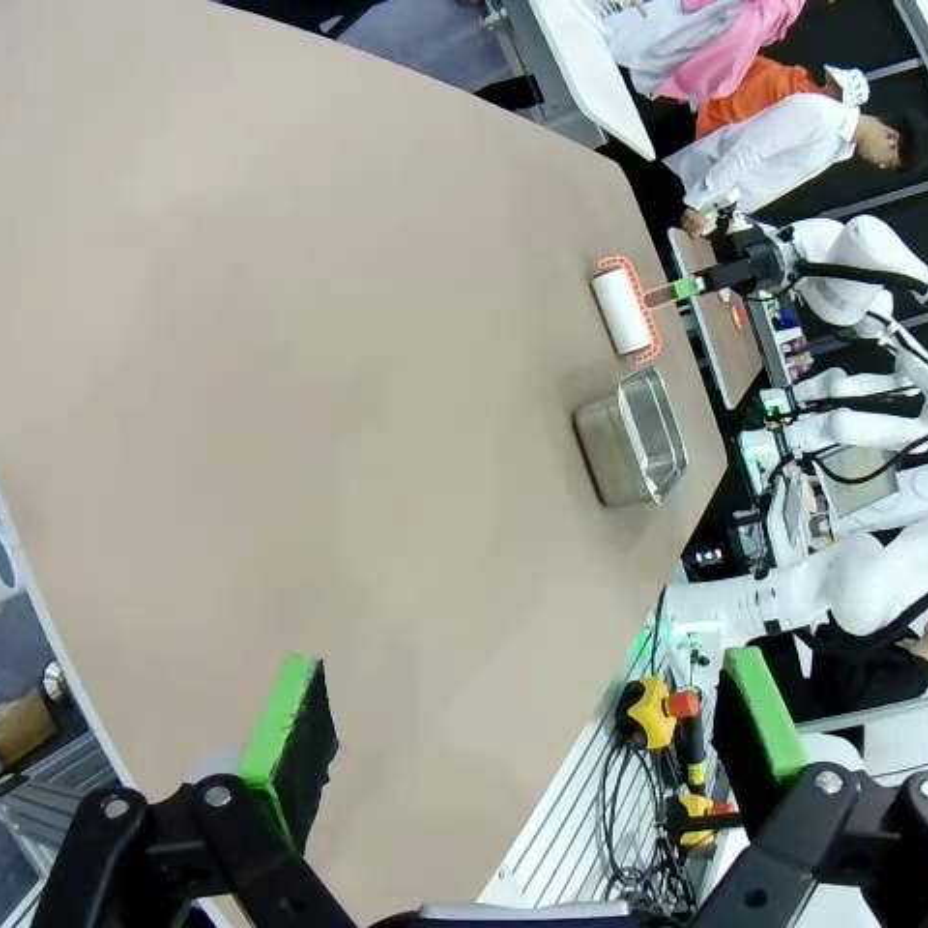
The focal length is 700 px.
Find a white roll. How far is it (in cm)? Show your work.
Location: (613, 289)
Opposite edges: (608, 270), (638, 350)
Size in pixels = sqrt((638 - 608)^2 + (350 - 270)^2) = 85 px
Physical size ≈ 10.7 cm
Depth = focal length * physical size / size in pixels = 700 * 10.7 / 85 = 88.1 cm
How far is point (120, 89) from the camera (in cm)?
29.3
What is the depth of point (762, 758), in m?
0.115
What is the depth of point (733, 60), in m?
1.882
